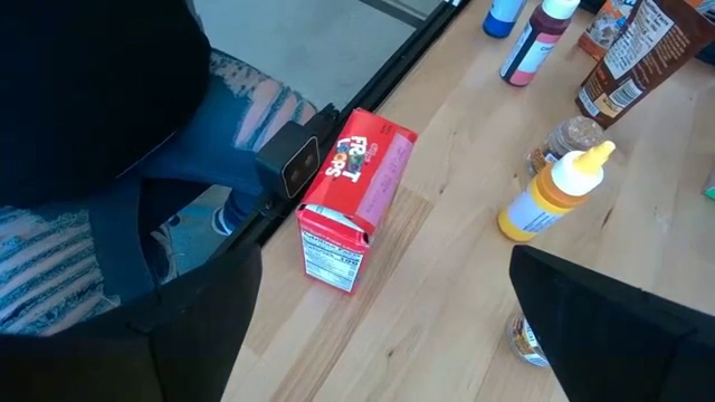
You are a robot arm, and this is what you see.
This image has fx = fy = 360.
Operator: Should a rope on the orange-and-white bottle seen at (560,188) be pulled rightwards to centre it in the frame?
Robot: no
Operator: In the camera's view, would moving the gripper a little to the left bring it sideways nearer to the orange-and-white bottle seen at (560,188)?
Robot: no
